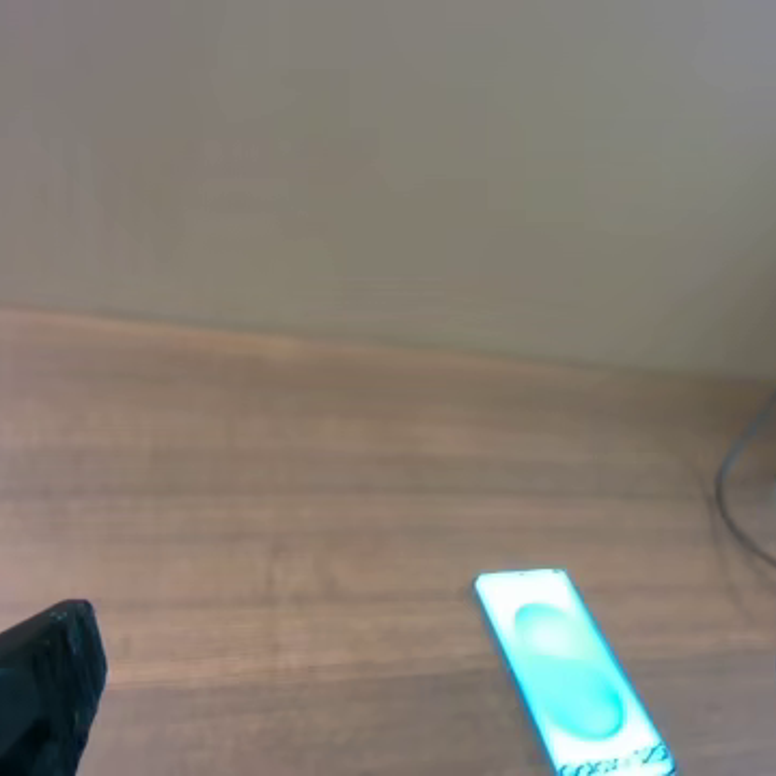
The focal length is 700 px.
how far ahead of the gripper tips is the phone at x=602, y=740 along its axis
Answer:
17.9 cm
How far should the hand move laterally to line up with the phone?
Answer:
right: 8.2 cm
